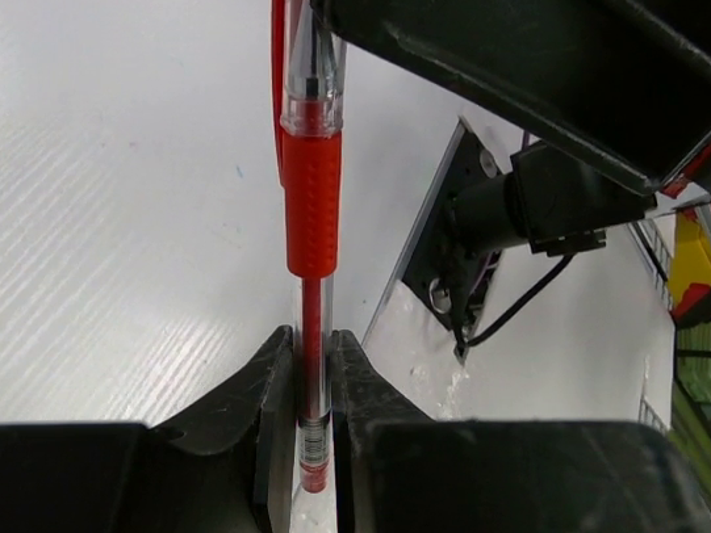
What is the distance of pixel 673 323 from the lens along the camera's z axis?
899 mm

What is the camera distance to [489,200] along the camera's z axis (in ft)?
1.375

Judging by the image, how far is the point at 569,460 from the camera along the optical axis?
33 millimetres

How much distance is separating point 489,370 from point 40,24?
0.416 m

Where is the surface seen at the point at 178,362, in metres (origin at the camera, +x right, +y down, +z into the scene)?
(-0.093, 0.051, 0.264)

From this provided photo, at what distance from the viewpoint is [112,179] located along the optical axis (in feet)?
0.843

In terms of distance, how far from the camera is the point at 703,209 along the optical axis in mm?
1211

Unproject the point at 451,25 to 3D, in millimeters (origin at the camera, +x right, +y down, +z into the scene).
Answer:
(14, -36, 79)

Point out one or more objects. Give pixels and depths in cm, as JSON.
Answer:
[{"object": "pale sticker", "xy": [310, 440], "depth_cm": 13.6}]

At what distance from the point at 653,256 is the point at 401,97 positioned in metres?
0.663

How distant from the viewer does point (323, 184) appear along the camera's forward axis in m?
0.096

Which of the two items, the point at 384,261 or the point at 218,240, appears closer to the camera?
the point at 218,240

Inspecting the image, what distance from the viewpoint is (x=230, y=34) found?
32.9 centimetres

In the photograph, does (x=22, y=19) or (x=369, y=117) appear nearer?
(x=22, y=19)

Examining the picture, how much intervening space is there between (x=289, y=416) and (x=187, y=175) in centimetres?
20.3

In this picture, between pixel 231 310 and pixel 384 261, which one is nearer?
pixel 231 310

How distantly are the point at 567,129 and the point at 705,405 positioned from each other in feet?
13.408

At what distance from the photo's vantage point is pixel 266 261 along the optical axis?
0.317m
